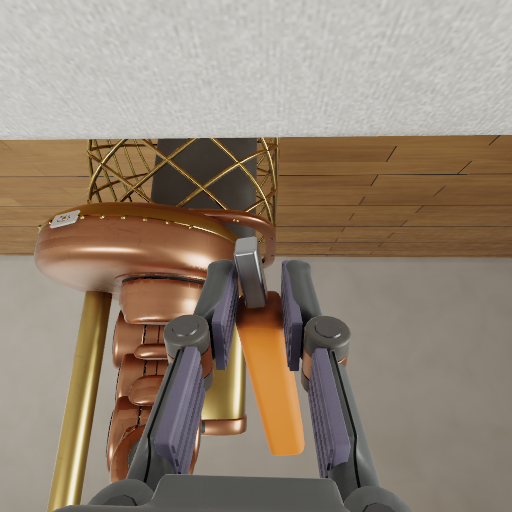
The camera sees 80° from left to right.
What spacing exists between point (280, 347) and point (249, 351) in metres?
0.014

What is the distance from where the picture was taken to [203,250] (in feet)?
1.503

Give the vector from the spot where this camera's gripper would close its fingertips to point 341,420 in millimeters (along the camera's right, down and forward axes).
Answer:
(19, 20, -62)

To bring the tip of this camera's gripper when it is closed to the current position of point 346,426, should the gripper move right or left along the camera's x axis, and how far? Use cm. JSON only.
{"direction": "right", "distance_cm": 2.0}

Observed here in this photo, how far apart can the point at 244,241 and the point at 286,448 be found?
13.0cm

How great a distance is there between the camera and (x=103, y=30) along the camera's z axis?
186 mm

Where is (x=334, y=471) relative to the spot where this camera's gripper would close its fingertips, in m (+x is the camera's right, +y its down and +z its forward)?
(0.017, 0.030, -0.064)

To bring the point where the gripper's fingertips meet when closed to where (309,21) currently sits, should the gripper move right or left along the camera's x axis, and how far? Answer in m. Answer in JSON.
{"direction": "right", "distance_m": 0.030}

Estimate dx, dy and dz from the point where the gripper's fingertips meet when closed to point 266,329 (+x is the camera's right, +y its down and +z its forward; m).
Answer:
(0.003, 0.013, -0.001)

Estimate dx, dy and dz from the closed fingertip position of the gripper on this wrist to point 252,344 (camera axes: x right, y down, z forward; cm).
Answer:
(-0.3, 2.1, 0.4)

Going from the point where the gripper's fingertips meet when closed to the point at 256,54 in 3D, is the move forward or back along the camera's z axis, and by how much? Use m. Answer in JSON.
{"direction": "forward", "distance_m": 0.065}

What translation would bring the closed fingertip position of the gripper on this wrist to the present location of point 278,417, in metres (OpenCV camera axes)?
(0.011, 0.067, 0.029)

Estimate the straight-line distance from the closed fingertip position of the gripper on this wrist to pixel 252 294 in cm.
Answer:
0.5

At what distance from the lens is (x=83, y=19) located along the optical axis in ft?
0.592

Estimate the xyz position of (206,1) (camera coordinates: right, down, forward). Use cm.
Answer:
(-2.8, -14.2, 17.0)

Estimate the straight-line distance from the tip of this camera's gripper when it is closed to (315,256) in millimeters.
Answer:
3248

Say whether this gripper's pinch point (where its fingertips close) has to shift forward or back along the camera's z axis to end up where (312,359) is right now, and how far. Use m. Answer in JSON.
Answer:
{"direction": "back", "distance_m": 0.041}

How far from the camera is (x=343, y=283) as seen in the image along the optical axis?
3231 millimetres

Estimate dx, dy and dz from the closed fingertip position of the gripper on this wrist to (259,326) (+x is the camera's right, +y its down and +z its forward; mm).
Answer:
(0, 11, -1)

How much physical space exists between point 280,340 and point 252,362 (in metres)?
0.019
